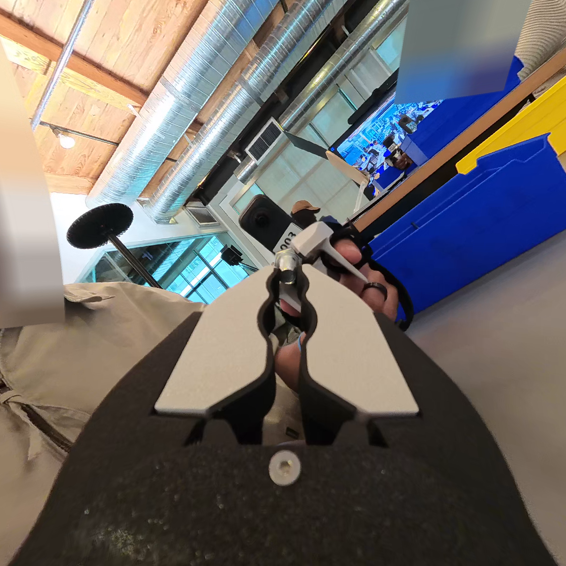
Where along the depth axis is the nut located at (288, 277), counting from the camera? Roughly is fine. Don't use digits.
Answer: Fourteen centimetres.
Give me the range from the camera to the yellow bin located at (549, 112). Roughly is fine. Don't use digits.
Answer: Forty-seven centimetres.
Depth of the spot at (30, 14) from the viewer? Roughly is fine. Don't use digits.
Answer: One hundred eighty-nine centimetres.
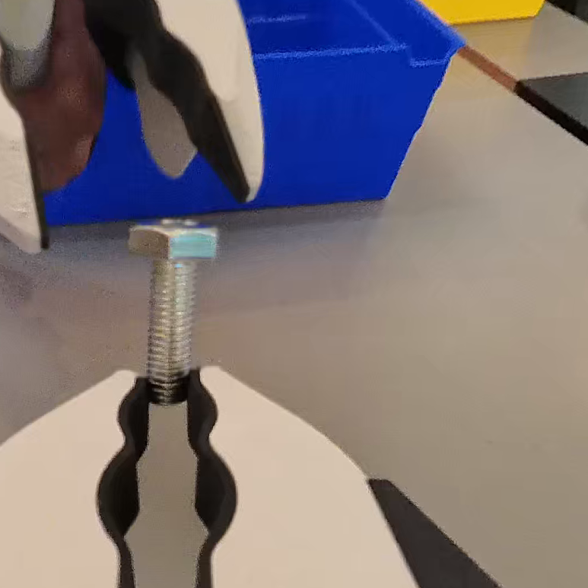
Where along the depth axis is the silver hex bolt located at (171, 301), counting from the camera? Roughly is fine. Don't use digits.
Answer: Twelve centimetres.
Give me the range from the camera to the spot at (235, 313). Roughly is fine. Don't use digits.
Answer: Thirty-six centimetres.
Depth of the spot at (319, 197) from the viewer? Roughly is fine. Don't use digits.
Answer: Forty-five centimetres.
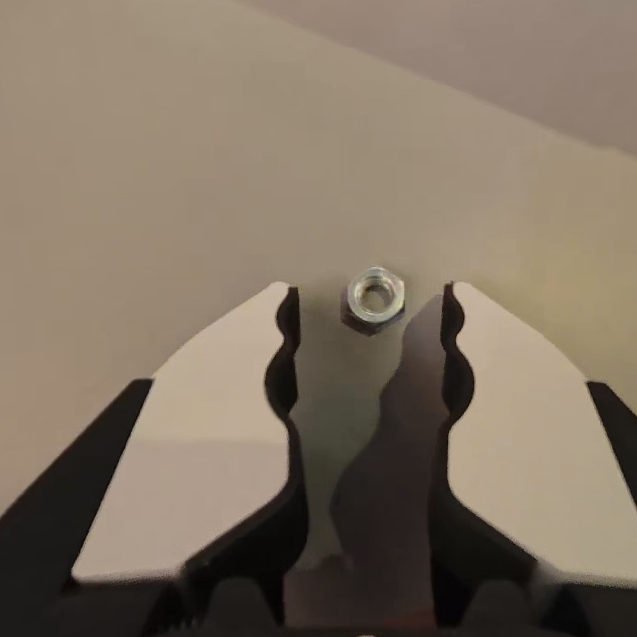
Where along the depth axis is the grey table located at (36, 117), counting from the camera? Roughly is fine. Don't use digits.
Answer: Eighteen centimetres.
Give me the range from the camera to the small silver hex nut located at (373, 303). Roughly is fine. Don't use digits.
Answer: Fifteen centimetres.
Depth of the spot at (352, 540) from the viewer? Roughly is fine. Don't use digits.
Answer: Fourteen centimetres.
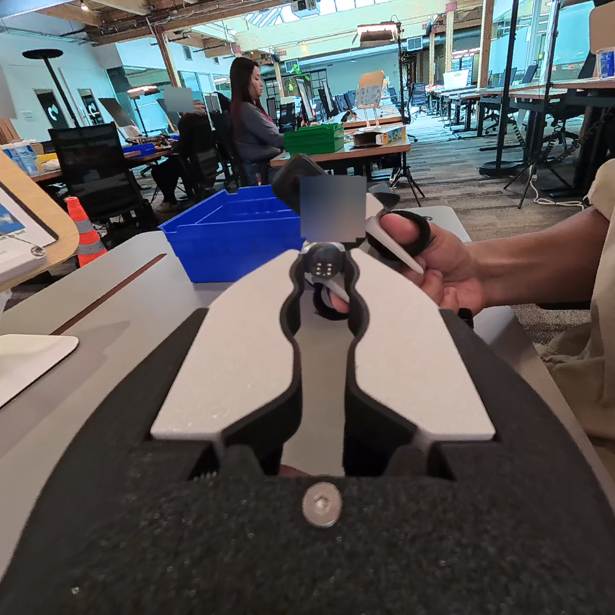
Where along the depth axis is the silver bolt located at (324, 264), counting from the camera? Roughly is fine. Don't use digits.
Answer: Thirteen centimetres.
Give me the range from the camera to the white stand located at (20, 368). Roughly is fine. Don't use digits.
Answer: Forty-two centimetres.
Depth of the grey table located at (65, 372) from the viewer? Roughly is fine. Don't use digits.
Answer: Forty centimetres.
